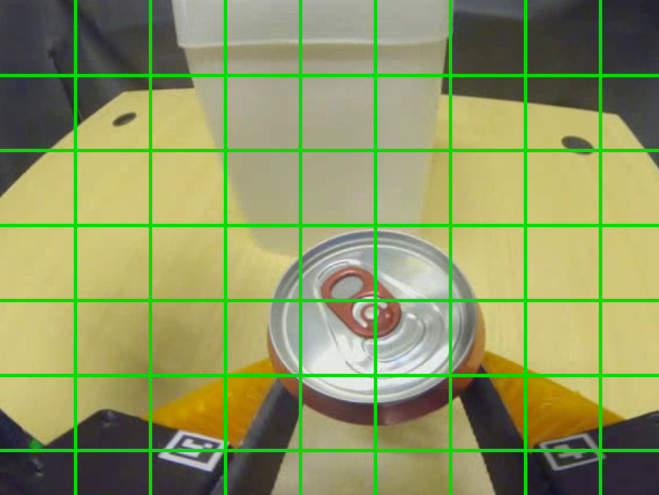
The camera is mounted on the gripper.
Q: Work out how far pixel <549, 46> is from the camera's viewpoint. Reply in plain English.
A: Depth: 44.6 cm.
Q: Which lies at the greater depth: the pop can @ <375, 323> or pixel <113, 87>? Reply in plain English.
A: Pixel <113, 87> sits farther back.
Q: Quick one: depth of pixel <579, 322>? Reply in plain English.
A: Depth: 28.6 cm.
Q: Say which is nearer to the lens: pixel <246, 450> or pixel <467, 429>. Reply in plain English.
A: Pixel <246, 450> is nearer the lens.
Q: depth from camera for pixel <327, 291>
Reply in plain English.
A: The depth is 10.9 cm.
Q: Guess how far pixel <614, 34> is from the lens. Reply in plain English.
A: I'd estimate 37.5 cm.
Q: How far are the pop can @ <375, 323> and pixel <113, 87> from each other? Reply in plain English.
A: They're about 101.1 cm apart.
